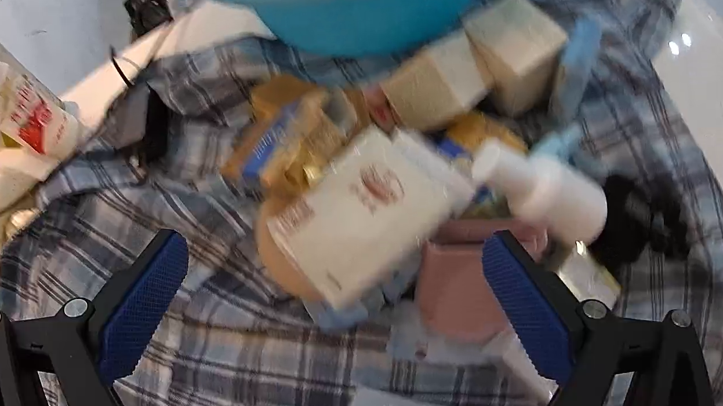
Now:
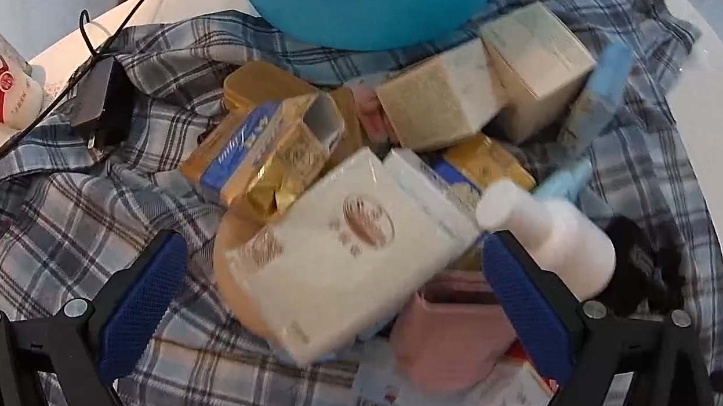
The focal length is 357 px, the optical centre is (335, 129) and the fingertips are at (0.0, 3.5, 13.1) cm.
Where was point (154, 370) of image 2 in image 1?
[205, 356]
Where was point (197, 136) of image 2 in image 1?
[231, 145]
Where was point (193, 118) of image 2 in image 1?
[226, 131]
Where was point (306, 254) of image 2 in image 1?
[333, 214]
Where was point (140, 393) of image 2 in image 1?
[192, 379]
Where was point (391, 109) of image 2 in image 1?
[396, 101]
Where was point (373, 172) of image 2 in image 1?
[381, 145]
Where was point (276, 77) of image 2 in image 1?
[296, 87]
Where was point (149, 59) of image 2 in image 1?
[181, 84]
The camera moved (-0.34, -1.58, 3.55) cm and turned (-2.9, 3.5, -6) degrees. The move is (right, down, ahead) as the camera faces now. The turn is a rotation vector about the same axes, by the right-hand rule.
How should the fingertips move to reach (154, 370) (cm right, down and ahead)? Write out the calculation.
Same point in image 1: (205, 356)
Lens distortion: too large to triangulate
Depth ≈ 16.7 cm
Right of the camera ≈ -11.6 cm
Down from the camera ≈ 15.4 cm
Offset = (right, down, depth) − fingertips = (-11.6, 15.4, 16.7) − (0.0, 3.5, 13.1) = (-11.6, 11.9, 3.6) cm
Between the fingers? no
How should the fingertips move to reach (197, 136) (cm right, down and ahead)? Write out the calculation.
Same point in image 1: (231, 145)
Lens distortion: small
With the camera's turn undone = (231, 145) rotated by (2.9, -3.5, 6) degrees = (207, 115)
Shift in y = 115 − 136 = -21 px
Pixels from centre = 115 − 129 = -14 px
Depth = (focal length × move down − pixels from centre × move ahead) / shift = (357 × (-1.58) − (-14) × 3.55) / (-21) = (-564.06 − (-49.7)) / (-21) = -514.36 / (-21) = 24.5 cm
Right of the camera ≈ -10.0 cm
Down from the camera ≈ 0.5 cm
Offset = (right, down, depth) − fingertips = (-10.0, 0.5, 24.5) − (0.0, 3.5, 13.1) = (-10.0, -3.0, 11.4) cm
Between the fingers? no
